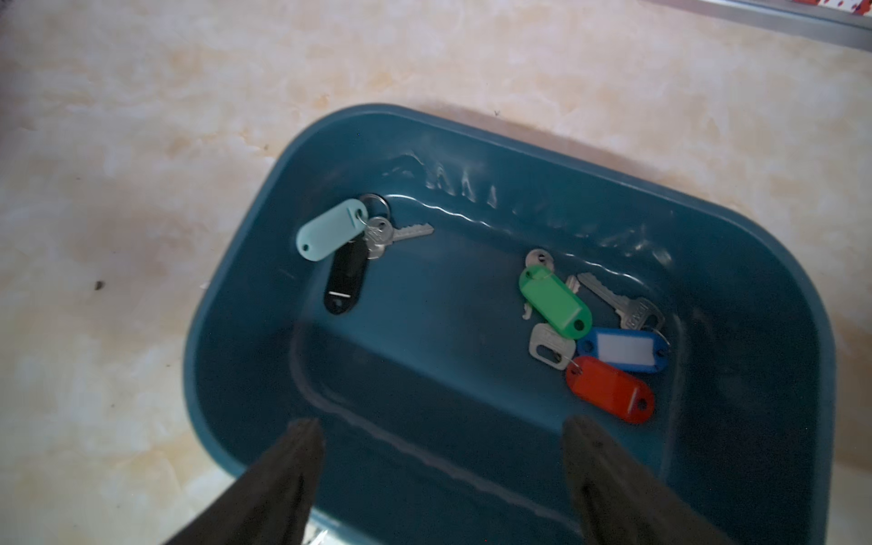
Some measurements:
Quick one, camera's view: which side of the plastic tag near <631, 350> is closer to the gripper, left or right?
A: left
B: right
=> A: left
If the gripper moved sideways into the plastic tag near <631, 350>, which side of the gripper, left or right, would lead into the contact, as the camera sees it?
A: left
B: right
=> B: right
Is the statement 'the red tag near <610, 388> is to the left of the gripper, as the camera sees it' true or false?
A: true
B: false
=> B: false
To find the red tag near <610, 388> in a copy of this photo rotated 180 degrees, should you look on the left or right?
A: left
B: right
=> A: left
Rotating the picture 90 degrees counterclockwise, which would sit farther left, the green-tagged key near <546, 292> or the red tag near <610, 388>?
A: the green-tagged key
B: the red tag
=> A: the green-tagged key
